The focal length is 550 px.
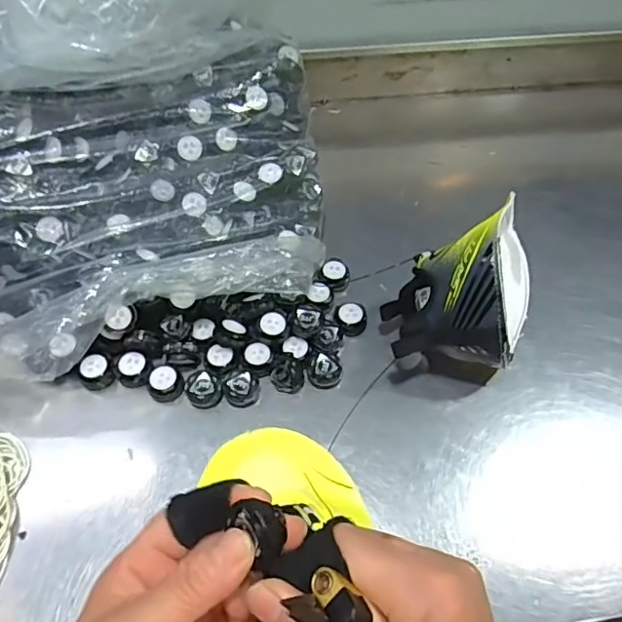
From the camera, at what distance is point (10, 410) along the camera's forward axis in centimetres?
43.7

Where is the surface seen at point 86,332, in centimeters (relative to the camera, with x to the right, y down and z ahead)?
(-17.1, 1.7, 41.8)

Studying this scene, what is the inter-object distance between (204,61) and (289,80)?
7.5cm

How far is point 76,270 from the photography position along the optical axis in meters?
0.415

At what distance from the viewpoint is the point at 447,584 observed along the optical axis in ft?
0.682

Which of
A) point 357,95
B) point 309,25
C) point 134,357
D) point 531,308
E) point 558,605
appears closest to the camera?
point 558,605

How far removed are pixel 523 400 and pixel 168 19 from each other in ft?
1.329

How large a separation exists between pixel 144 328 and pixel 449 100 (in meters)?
0.460

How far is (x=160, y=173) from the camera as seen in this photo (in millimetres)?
449

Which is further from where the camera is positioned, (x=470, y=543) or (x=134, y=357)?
(x=134, y=357)

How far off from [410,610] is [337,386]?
250 millimetres

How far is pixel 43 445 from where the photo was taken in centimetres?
63.9

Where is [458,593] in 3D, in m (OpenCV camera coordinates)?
(0.056, 0.107, 0.208)

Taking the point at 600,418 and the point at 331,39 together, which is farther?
the point at 331,39

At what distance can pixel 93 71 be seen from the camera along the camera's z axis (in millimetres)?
408

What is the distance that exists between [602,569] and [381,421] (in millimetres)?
177

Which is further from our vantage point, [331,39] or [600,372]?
[331,39]

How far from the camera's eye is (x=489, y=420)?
1.398 ft

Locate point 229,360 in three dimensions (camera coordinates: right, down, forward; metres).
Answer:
(-0.064, 0.039, 0.432)

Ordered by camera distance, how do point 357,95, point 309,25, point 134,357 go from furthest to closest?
1. point 357,95
2. point 309,25
3. point 134,357

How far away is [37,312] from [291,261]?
0.201 m

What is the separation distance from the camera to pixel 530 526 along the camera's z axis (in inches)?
15.27

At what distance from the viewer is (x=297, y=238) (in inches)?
18.32
